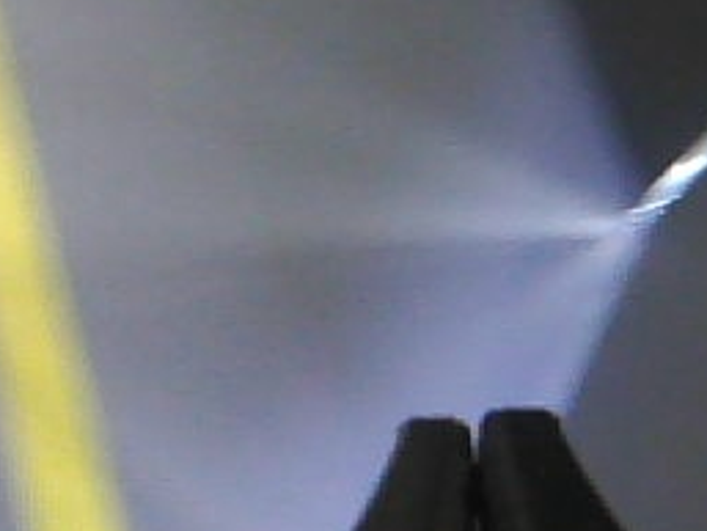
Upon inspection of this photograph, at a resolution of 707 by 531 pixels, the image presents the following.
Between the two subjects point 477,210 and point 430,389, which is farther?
point 477,210

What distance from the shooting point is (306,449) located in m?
1.065

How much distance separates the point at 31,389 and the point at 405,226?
0.314m

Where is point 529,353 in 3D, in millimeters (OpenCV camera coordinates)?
(138, 70, 1079)

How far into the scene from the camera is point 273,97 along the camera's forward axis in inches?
45.81

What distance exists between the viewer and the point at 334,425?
106.9cm

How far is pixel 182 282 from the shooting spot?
3.632 ft

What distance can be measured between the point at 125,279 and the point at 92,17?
24.2cm

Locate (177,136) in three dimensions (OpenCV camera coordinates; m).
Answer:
(-0.147, -0.108, 1.146)

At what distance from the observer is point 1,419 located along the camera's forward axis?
1.076 m

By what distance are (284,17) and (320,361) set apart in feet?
1.023

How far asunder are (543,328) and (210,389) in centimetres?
26.5

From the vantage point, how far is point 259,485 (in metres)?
1.061

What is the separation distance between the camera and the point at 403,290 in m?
1.095

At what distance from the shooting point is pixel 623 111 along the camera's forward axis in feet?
3.648

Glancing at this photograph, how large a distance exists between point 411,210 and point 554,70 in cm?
18.0

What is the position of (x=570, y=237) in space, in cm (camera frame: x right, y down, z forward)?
(17.6, -2.2, 110.6)

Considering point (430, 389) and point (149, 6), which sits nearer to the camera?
point (430, 389)

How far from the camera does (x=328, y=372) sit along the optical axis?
108.1 cm

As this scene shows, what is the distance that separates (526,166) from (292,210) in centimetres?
19.9
